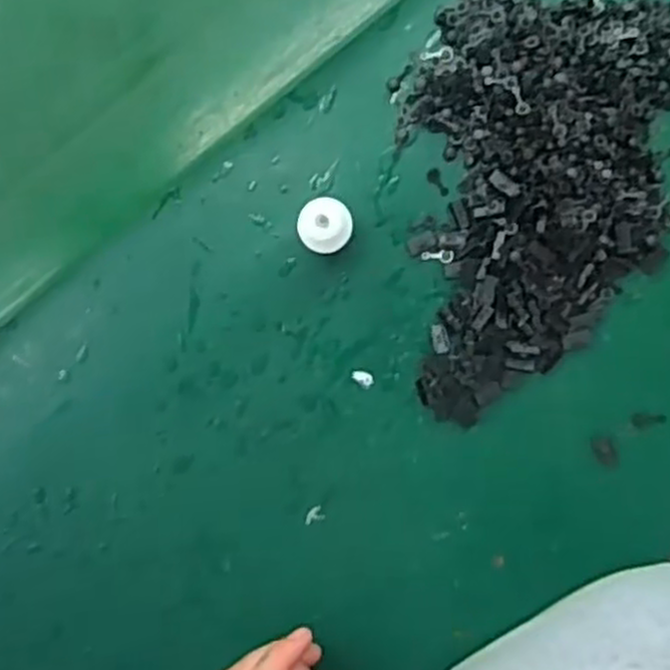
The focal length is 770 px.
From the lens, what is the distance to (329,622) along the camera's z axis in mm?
408

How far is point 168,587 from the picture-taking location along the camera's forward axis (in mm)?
415

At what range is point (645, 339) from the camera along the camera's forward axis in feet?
1.274

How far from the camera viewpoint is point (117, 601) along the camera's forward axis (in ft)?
1.372

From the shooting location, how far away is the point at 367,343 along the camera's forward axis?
1.290 ft

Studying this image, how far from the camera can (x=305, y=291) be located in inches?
15.43

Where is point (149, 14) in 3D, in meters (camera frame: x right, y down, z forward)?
(-0.098, -0.167, 0.397)

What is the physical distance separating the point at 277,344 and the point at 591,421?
15.9cm

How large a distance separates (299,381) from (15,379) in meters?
0.153

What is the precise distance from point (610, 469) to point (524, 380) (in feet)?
0.198

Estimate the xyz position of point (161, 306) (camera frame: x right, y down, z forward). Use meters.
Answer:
(-0.092, -0.014, 0.397)

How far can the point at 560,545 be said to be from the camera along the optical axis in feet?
1.317

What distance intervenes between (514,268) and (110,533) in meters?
0.251

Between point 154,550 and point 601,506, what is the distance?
231mm

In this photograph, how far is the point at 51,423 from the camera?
0.405 m

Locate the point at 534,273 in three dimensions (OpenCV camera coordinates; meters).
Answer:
(0.091, -0.029, 0.373)

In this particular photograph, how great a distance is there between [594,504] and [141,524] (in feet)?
0.765

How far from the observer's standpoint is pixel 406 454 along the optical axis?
40.0cm

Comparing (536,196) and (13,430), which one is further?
(13,430)
